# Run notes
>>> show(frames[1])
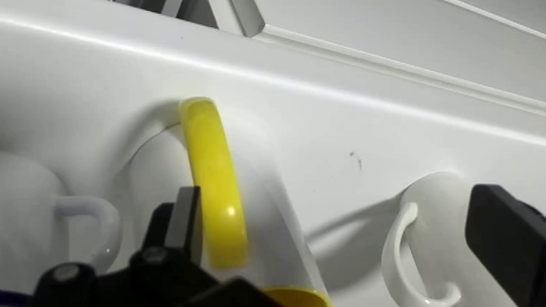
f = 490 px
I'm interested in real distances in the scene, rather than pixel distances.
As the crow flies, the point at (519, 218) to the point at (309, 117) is 5.5 in.
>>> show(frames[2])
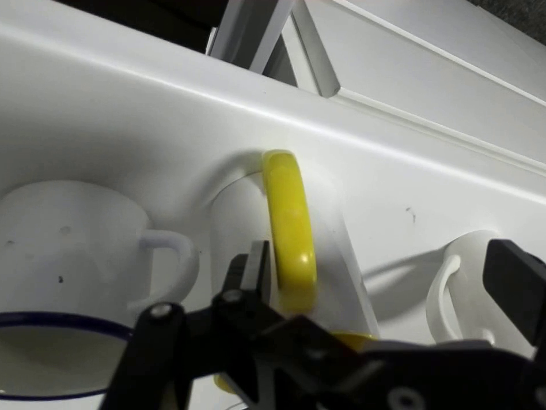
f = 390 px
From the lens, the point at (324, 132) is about 8.1 in away.
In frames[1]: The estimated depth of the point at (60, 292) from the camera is 3.8 in.
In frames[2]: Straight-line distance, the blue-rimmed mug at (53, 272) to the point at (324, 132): 5.5 in.
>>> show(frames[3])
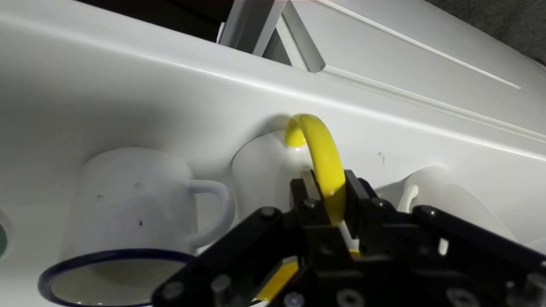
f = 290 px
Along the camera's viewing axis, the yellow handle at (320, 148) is 6.3 in out.
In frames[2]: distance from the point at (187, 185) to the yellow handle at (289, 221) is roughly 3.4 in
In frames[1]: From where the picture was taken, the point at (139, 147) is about 9.6 in away.
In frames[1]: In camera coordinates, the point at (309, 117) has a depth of 10.4 in.
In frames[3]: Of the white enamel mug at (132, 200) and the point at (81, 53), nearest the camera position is the point at (81, 53).
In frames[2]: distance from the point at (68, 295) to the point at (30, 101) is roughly 3.2 in
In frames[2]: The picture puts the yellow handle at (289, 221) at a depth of 5.9 in.
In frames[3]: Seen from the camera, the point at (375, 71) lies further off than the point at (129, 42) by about 5.9 in.
